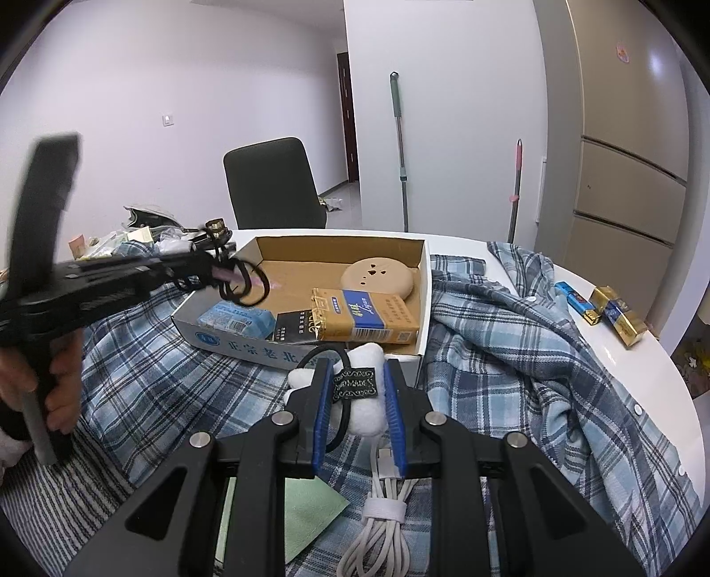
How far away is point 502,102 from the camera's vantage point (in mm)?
856

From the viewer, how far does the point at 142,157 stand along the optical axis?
1.186 m

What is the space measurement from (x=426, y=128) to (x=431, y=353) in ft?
4.044

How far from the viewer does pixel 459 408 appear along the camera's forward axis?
0.181 m

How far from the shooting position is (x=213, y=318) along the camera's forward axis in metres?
0.250

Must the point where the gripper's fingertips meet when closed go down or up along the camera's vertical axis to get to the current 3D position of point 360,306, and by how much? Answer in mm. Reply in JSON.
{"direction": "up", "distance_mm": 28}

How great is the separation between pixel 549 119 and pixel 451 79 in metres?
0.481

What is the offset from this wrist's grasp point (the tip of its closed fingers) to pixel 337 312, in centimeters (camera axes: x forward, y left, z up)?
(8.6, 1.4, 2.4)

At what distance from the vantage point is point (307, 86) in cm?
257.6

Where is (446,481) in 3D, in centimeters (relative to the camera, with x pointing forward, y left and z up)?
(5.2, -2.2, -4.5)

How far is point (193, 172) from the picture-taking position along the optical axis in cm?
162.6

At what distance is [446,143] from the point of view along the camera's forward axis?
1.086 metres

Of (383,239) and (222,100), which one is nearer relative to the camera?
(383,239)

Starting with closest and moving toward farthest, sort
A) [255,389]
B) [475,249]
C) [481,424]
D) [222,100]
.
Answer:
[481,424] → [255,389] → [475,249] → [222,100]

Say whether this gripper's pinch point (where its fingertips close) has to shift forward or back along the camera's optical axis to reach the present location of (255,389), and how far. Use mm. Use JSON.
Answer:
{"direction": "forward", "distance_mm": 81}

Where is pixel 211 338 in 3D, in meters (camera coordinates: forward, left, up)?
(0.226, 0.132, -0.039)

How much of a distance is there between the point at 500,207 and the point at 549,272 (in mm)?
1044

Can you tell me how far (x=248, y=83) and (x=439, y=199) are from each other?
2.090m

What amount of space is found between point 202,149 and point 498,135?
77.70 inches

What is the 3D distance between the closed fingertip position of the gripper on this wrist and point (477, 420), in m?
0.109

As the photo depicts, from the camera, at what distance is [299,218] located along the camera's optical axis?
1167 millimetres

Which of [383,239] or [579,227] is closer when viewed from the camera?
[383,239]

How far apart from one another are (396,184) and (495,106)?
0.658 m

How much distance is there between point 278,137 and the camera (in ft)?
7.888

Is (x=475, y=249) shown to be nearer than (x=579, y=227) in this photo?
Yes

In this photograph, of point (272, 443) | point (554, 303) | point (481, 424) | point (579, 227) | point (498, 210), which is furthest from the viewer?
point (498, 210)

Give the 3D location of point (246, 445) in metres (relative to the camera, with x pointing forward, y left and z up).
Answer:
(0.064, 0.030, -0.042)
